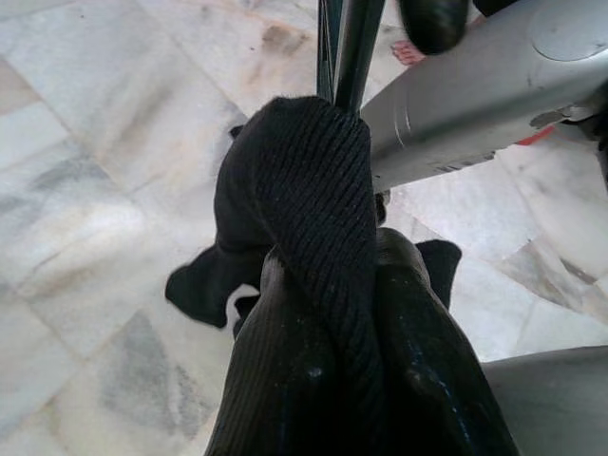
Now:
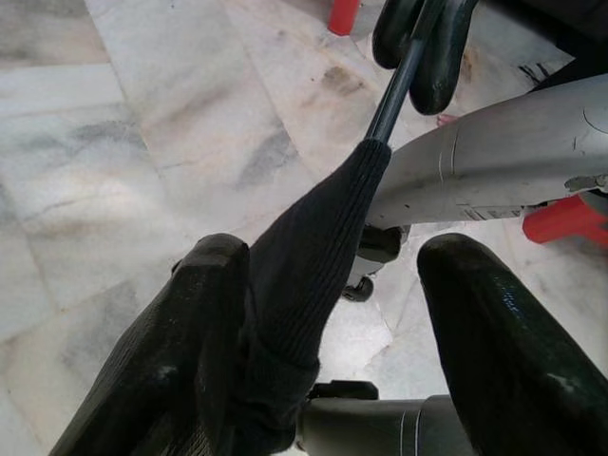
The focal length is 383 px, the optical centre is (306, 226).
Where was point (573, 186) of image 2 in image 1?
[539, 123]
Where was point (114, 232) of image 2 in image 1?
[108, 270]
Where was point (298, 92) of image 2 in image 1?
[242, 67]
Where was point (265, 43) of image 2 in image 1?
[191, 25]
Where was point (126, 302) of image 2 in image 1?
[144, 332]
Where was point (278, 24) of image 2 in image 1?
[198, 0]
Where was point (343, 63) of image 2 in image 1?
[278, 19]
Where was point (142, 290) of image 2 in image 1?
[154, 316]
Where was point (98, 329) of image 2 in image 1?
[126, 366]
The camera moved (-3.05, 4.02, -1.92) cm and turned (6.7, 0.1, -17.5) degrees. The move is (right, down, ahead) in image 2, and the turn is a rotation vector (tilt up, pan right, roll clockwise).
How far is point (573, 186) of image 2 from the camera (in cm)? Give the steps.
In image 1: (539, 123)
Lens distortion: small
With the camera's turn undone = (539, 123) rotated by (-6.7, -0.1, 17.5) degrees = (548, 242)
Parallax in y = 242 - 186 = 56 px
Pixels from centre = 242 - 226 = 16 px
Depth = (focal length * move down - pixels from centre * move ahead) / parallax = (383 * 4.02 - 16 * (-1.92)) / 56 = (1539.66 - (-30.72)) / 56 = 1570.38 / 56 = 28.0 cm
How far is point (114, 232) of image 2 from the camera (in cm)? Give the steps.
In image 1: (108, 270)
Lens distortion: small
With the camera's turn undone = (108, 270) rotated by (-6.7, -0.1, 17.5) degrees = (94, 252)
Parallax in x = 94 - 114 = -20 px
Pixels from centre = 94 - 306 = -212 px
Depth = (focal length * move right - pixels from centre * move ahead) / parallax = (383 * (-3.05) - (-212) * (-1.92)) / (-20) = (-1168.15 - 407.04) / (-20) = -1575.19 / (-20) = 78.8 cm
